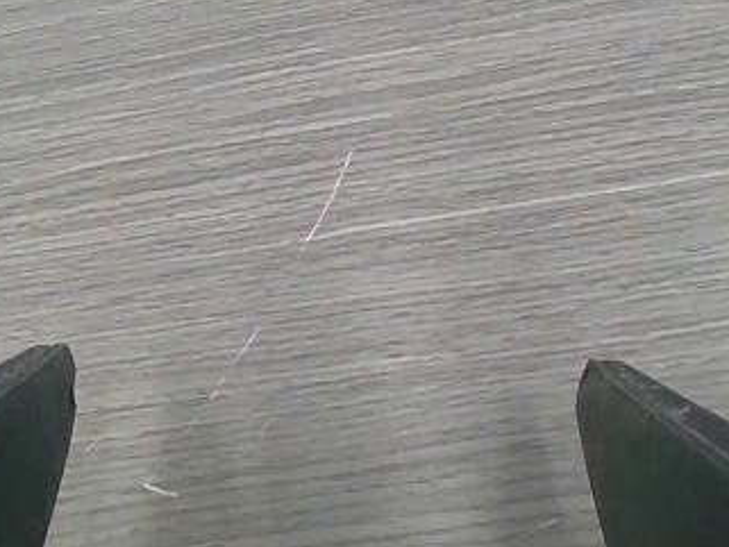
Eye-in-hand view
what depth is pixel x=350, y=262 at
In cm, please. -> 21.1 cm
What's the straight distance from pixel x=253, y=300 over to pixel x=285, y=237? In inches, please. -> 0.7 in
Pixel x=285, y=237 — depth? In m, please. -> 0.216 m
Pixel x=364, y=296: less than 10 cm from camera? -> No
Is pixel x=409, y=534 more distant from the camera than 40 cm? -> No
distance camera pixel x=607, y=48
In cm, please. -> 23.2 cm
